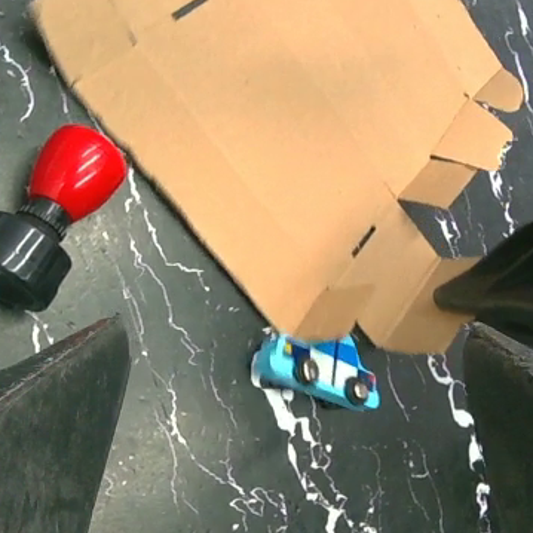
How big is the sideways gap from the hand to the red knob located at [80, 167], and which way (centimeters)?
9.0cm left
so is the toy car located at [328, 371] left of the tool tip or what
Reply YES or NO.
NO
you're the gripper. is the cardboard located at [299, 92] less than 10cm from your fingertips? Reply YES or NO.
NO
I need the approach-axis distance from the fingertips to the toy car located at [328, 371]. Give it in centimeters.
8.1cm
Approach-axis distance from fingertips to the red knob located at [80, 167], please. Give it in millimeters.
104mm
